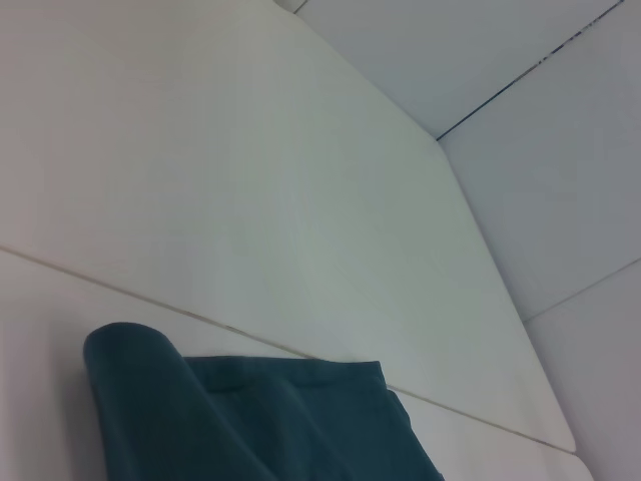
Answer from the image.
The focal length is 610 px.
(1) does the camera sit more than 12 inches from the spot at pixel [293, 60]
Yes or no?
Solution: Yes
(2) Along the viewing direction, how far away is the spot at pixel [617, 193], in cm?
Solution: Somewhere near 85 centimetres.
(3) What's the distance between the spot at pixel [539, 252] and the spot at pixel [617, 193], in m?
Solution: Roughly 0.13 metres in a straight line.
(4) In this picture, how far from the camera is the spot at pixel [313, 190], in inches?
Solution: Roughly 23 inches.
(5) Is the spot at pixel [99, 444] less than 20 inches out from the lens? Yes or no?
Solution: Yes
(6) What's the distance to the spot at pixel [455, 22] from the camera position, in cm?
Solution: The depth is 90 centimetres.
